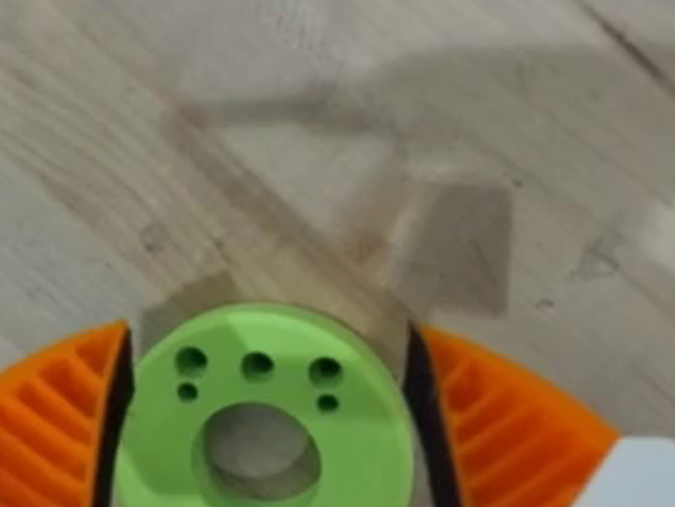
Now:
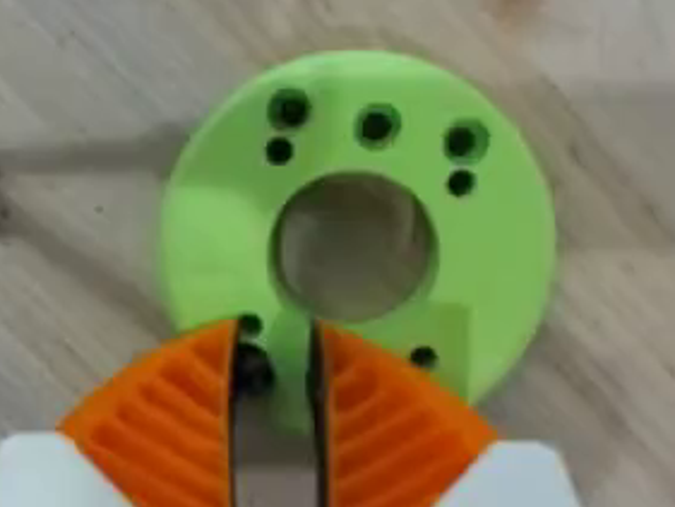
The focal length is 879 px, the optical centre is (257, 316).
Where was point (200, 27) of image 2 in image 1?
[133, 280]
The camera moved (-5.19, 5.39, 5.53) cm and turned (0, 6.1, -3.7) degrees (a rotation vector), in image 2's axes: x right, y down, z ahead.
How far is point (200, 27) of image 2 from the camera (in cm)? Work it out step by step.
In image 1: (133, 280)
Lens distortion: small
With the camera's turn undone = (133, 280) rotated by (0, -6.1, 3.7) degrees = (38, 268)
Parallax in y = 268 - 27 = 241 px
Pixels from centre = 268 - 316 = -48 px
Depth = (focal length × move down - pixels from centre × move ahead) / parallax = (879 × 5.39 - (-48) × 5.53) / 241 = (4737.81 - (-265.44)) / 241 = 5003.25 / 241 = 20.8 cm
